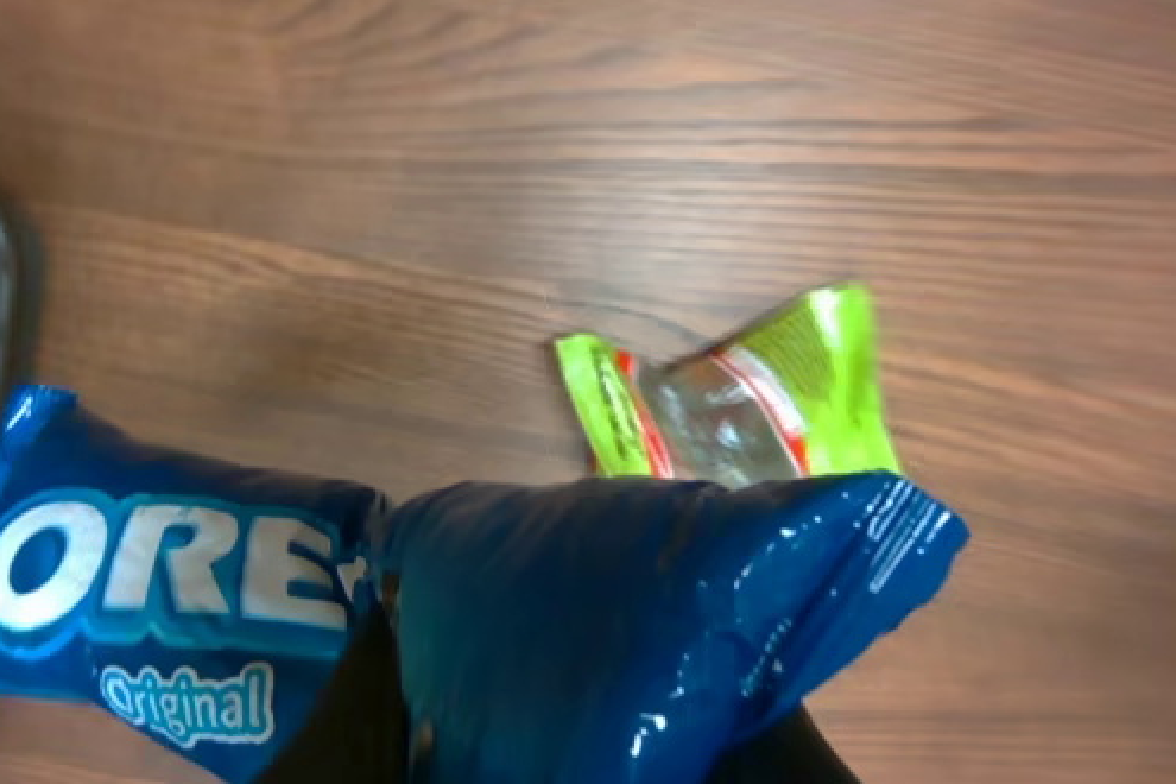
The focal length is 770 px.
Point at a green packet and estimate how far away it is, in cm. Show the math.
Pixel: (759, 412)
Edge pixels: (584, 426), (874, 377)
Apparent span = √((874 − 584)² + (426 − 377)²) = 294 px
True span ≈ 13.7 cm
Distance from the camera = focal length × true span ÷ apparent span = 770 × 13.7 ÷ 294 = 35.9 cm
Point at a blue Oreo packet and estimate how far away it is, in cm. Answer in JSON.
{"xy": [630, 609], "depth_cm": 6.5}
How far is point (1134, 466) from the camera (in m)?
0.392
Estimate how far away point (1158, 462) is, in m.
0.392
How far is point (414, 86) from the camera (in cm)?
36.7
